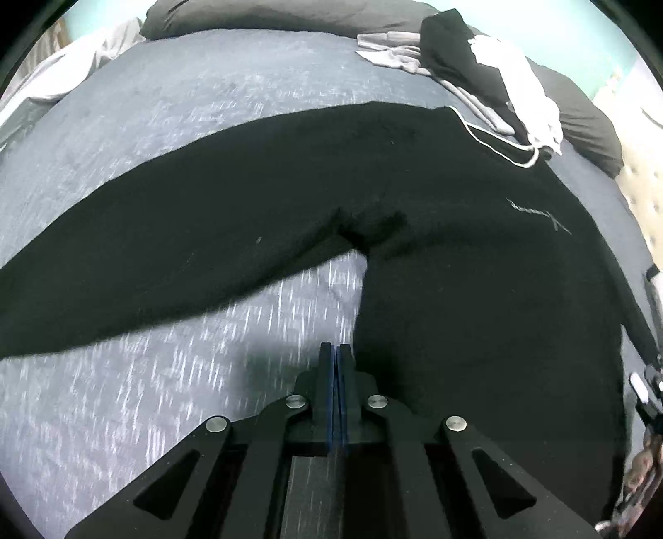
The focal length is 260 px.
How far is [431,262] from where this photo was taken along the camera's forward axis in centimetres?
14.9

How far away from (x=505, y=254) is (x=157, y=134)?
33.6 centimetres

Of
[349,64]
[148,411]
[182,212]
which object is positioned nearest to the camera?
[148,411]

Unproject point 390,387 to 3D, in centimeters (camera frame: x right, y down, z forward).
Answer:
(2.9, 5.4, 11.9)

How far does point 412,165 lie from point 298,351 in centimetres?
16.8

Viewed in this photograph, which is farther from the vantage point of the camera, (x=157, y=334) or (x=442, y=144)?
(x=442, y=144)

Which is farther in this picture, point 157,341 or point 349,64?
point 349,64

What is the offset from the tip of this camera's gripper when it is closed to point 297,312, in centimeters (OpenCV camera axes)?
(-1.9, -1.8, 0.4)

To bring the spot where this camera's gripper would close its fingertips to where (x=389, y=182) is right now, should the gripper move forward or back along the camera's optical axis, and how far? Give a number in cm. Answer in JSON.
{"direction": "forward", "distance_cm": 4.0}

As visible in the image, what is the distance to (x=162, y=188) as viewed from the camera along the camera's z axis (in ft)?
0.44

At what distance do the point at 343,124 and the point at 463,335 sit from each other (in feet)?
0.65

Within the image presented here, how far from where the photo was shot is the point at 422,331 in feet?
0.43

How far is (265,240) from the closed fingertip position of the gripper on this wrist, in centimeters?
6.7

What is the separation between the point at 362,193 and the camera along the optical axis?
15.8cm

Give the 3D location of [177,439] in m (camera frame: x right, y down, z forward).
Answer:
(-0.081, 0.083, 0.096)

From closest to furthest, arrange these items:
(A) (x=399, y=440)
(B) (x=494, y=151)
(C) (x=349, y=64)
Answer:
1. (A) (x=399, y=440)
2. (B) (x=494, y=151)
3. (C) (x=349, y=64)

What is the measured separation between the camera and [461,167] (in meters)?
0.20

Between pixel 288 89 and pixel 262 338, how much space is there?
11.35 inches

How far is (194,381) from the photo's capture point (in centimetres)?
11.1

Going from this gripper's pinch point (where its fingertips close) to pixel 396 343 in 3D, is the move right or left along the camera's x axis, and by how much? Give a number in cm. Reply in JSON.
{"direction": "right", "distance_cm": 3.4}

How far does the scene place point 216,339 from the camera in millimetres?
122

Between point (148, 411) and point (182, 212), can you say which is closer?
point (148, 411)

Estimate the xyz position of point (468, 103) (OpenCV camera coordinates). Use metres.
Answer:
(0.259, -0.338, 0.343)

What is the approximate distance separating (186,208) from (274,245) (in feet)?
0.20

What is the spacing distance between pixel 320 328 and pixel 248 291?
0.143 ft

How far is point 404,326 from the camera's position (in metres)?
0.13

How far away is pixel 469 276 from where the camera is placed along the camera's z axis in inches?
5.89
